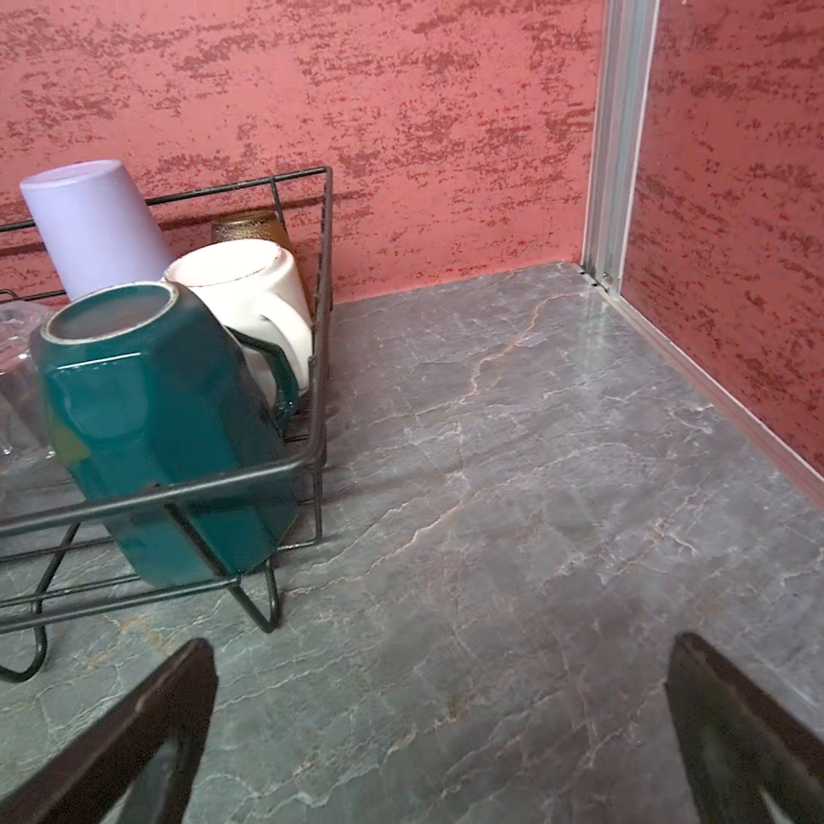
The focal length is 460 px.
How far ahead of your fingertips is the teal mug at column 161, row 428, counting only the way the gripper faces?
Roughly 0.084 metres.
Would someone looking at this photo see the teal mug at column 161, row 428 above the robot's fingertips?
Yes.
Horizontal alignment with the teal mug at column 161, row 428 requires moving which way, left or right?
Left.
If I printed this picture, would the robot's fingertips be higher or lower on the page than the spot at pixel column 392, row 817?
Higher.
